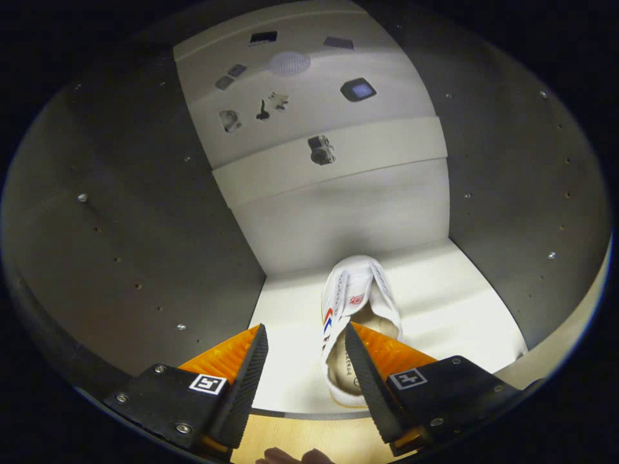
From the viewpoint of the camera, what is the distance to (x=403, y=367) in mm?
74

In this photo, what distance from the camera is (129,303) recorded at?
167 mm

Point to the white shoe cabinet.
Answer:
(144, 212)

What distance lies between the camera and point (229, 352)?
0.093 meters

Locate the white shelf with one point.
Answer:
[454,303]

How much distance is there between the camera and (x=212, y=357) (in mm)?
84

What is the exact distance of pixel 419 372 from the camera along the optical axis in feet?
0.197

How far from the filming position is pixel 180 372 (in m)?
0.059

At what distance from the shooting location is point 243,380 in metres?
0.069

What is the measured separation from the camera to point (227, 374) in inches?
2.77
